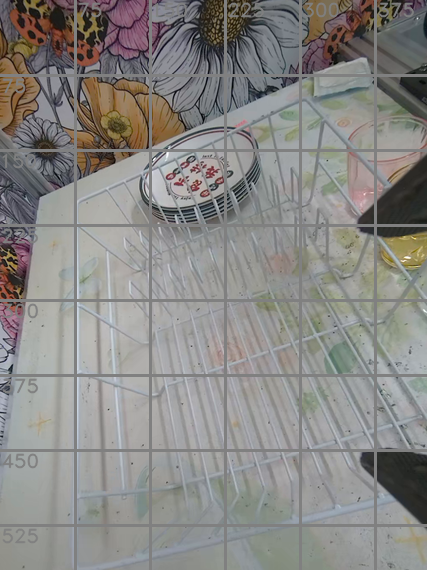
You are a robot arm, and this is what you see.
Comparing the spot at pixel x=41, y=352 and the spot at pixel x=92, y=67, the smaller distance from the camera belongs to the spot at pixel x=41, y=352.
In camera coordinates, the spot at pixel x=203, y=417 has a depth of 12.5 in.
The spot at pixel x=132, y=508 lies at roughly 10.9 in from the camera.
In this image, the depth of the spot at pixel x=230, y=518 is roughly 9.8 in.
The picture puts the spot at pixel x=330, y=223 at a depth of 17.4 in.
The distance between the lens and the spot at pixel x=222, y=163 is 21.6 in.
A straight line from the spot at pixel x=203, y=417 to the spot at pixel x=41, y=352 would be 11.4 in long.
